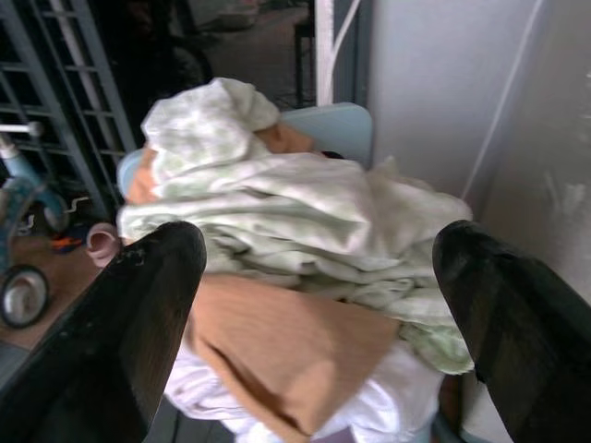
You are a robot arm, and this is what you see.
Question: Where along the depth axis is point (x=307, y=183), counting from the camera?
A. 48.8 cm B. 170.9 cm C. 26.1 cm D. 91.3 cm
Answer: C.

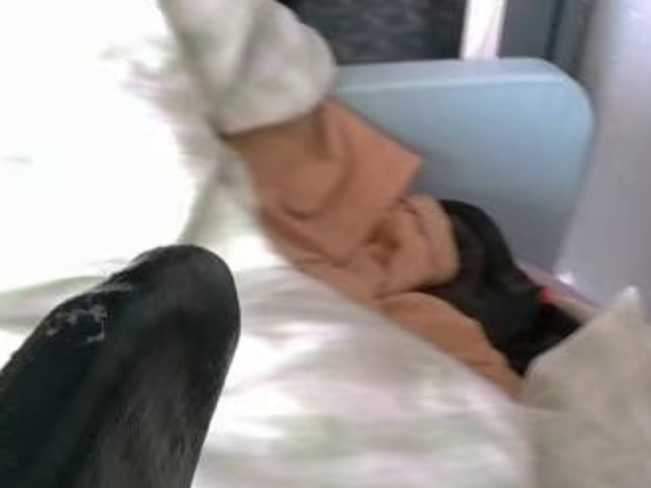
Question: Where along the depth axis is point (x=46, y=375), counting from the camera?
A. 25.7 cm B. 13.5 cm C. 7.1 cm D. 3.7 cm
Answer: C.

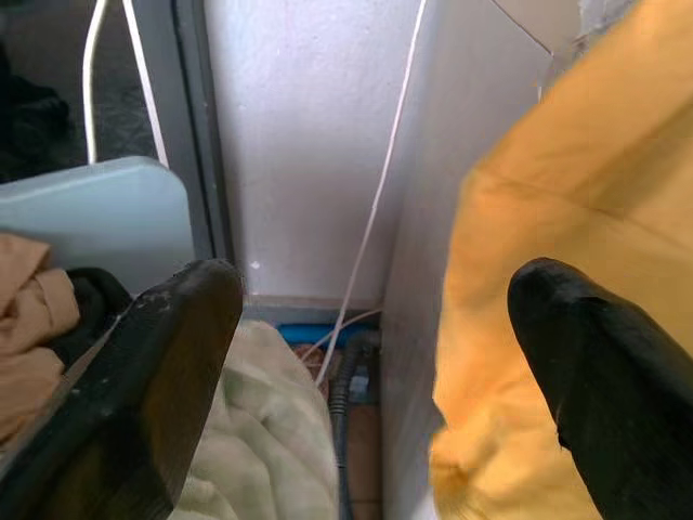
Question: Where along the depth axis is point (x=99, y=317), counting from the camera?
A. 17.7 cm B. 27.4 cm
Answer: B.

